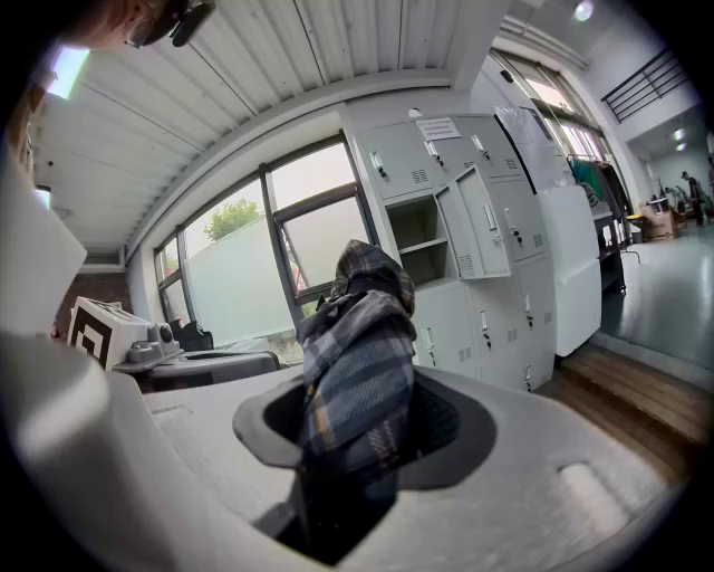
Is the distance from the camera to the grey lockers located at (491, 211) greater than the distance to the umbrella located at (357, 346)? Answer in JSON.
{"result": true}
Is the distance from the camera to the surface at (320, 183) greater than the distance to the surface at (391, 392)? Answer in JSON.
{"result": true}
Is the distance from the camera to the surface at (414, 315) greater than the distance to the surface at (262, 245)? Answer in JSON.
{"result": false}
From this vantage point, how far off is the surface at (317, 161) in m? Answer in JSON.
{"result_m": 1.57}
